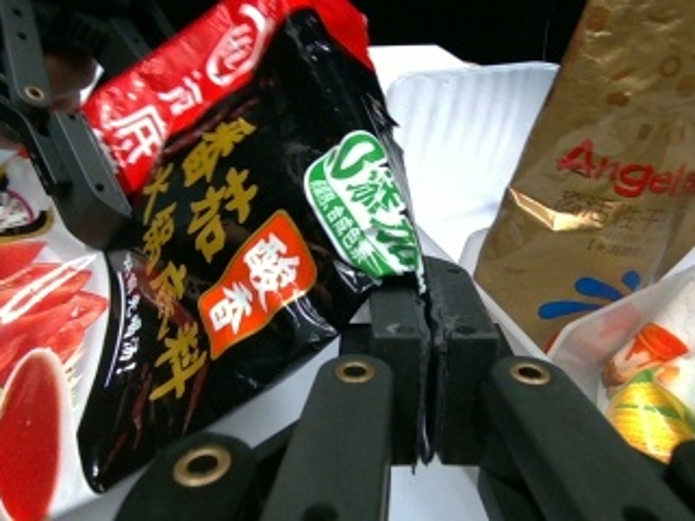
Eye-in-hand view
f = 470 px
Check whether the camera can see a gold pouch. Yes or no?
Yes
